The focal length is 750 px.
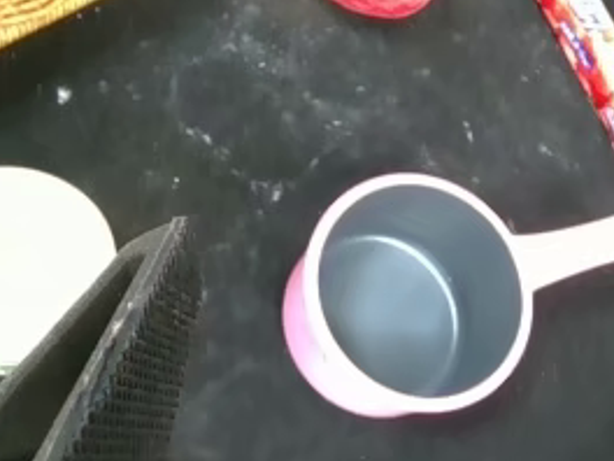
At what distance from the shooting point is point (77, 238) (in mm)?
264

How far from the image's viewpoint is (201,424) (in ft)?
0.936

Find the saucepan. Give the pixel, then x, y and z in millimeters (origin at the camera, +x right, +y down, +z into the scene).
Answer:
(410, 296), at (45, 29, 322)

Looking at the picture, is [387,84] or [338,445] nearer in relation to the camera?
[338,445]

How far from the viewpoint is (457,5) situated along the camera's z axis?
15.07 inches

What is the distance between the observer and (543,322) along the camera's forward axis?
33.4 centimetres

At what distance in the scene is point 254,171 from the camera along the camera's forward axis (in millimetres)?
325

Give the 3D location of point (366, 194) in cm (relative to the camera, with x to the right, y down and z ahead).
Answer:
(2.2, -1.3, 27.4)

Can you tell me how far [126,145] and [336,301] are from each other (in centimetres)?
10.4

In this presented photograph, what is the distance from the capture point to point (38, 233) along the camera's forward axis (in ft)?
0.858

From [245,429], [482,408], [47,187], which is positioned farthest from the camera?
[482,408]

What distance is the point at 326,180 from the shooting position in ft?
1.087

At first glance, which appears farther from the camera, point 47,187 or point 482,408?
point 482,408

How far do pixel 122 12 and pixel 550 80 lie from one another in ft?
0.687

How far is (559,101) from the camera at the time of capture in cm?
37.9

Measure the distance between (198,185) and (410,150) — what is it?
0.322ft

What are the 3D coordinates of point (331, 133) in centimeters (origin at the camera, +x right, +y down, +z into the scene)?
(1.2, -4.3, 34.0)

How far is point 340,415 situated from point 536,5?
0.245m
